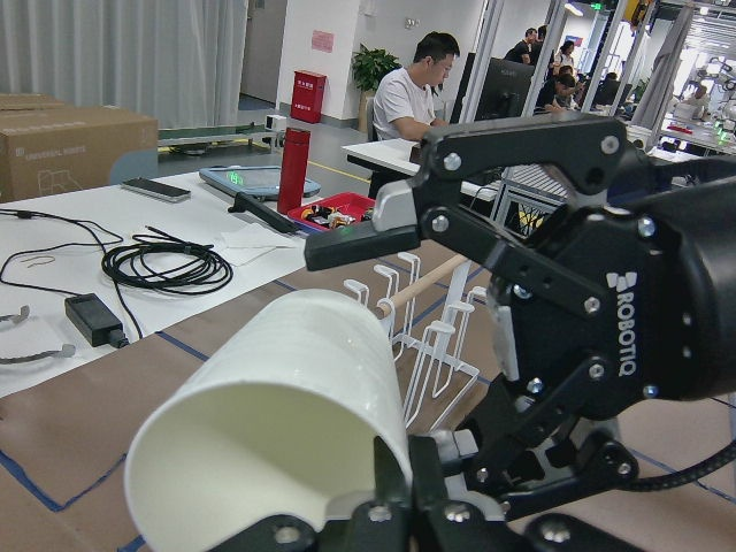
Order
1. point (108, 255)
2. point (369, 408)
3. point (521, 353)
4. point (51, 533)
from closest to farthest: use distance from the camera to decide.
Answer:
point (369, 408), point (521, 353), point (51, 533), point (108, 255)

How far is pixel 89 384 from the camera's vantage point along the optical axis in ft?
1.94

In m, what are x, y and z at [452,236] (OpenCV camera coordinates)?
(0.025, -0.012, 0.168)

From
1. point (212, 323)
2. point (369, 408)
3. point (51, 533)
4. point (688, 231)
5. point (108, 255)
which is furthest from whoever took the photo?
point (108, 255)

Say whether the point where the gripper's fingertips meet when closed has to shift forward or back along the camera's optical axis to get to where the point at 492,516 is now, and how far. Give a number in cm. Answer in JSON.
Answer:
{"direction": "back", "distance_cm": 3.2}

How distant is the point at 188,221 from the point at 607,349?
3.884 feet

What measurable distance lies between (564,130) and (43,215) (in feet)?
3.98

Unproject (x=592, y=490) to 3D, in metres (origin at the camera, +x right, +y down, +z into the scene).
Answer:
(0.085, 0.083, 0.205)

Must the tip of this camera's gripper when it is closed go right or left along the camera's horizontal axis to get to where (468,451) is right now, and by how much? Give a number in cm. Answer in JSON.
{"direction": "right", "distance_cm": 2.5}

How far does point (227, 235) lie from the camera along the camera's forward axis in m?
1.21

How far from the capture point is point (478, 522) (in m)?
0.11

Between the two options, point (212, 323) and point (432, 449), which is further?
point (212, 323)

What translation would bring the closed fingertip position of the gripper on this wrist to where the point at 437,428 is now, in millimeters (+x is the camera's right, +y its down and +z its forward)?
(66, 127, 483)

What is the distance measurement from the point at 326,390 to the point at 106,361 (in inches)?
23.67

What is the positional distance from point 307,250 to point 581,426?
0.422ft

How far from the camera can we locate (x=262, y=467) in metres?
0.18

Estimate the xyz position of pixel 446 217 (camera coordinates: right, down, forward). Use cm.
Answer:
(2.3, -1.8, 16.5)

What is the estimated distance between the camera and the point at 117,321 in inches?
31.08

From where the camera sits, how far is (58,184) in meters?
2.63

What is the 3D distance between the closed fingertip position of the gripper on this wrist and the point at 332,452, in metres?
0.03

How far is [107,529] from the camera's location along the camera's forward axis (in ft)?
1.46

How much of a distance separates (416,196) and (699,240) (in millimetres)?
88

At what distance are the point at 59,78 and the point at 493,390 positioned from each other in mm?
3897

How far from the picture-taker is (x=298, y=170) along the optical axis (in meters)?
1.33

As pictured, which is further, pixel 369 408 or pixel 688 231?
pixel 688 231

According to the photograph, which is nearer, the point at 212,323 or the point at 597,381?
the point at 597,381

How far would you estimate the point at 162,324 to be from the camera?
855mm
